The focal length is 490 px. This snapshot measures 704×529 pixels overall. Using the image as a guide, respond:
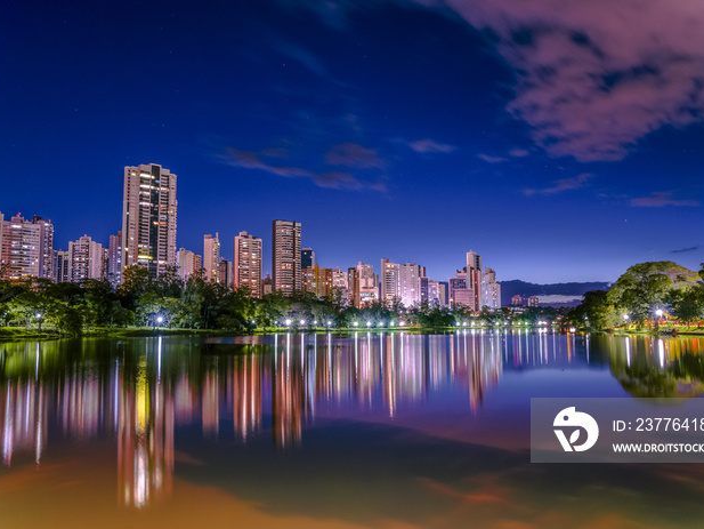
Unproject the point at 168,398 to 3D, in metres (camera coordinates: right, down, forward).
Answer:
(-5.40, 3.93, 14.50)

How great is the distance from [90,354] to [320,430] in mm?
25251

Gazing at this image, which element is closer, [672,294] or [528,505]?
[528,505]

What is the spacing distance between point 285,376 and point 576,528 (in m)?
15.2

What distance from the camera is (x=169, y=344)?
4459 cm

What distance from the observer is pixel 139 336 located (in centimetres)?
6155

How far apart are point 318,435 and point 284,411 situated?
8.65 ft

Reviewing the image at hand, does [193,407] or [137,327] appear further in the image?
[137,327]

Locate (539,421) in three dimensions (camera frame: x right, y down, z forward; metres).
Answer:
(4.41, 3.69, 11.67)

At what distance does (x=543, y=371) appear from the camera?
2283 cm

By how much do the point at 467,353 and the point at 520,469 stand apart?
89.8ft

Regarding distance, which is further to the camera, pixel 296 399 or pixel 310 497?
pixel 296 399

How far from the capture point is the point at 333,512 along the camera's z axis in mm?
6189

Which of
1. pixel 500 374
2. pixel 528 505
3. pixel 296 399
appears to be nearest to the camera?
pixel 528 505

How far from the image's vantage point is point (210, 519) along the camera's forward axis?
6015mm

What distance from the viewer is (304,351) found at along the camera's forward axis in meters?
36.2

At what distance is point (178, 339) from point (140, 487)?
49.9 metres

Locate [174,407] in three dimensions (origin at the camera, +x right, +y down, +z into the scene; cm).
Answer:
(-473, 380, 1311)

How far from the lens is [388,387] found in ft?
56.6

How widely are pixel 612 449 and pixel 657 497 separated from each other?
2496 millimetres

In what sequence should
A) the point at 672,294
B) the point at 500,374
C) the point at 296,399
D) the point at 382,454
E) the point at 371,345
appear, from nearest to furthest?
the point at 382,454 → the point at 296,399 → the point at 500,374 → the point at 371,345 → the point at 672,294

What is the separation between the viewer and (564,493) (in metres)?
6.92

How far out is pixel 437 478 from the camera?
24.9 ft
